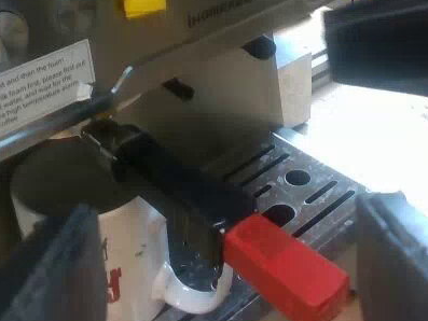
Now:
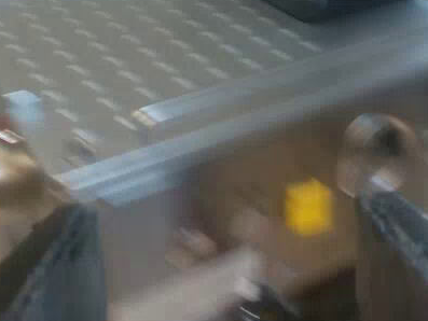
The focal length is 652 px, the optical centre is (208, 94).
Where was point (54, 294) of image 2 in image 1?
on the gripper
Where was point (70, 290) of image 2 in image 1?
on the gripper
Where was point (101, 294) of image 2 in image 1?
on the gripper
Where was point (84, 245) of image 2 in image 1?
on the gripper
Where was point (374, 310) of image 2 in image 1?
on the gripper
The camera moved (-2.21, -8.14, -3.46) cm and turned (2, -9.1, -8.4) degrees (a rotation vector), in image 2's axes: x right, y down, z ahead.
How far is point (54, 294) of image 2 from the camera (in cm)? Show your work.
Match in image 1: it moves with the camera, so can't triangulate
Estimated depth ~ 9.1 cm
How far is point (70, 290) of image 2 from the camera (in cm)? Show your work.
Match in image 1: it moves with the camera, so can't triangulate
Estimated depth ~ 9.8 cm
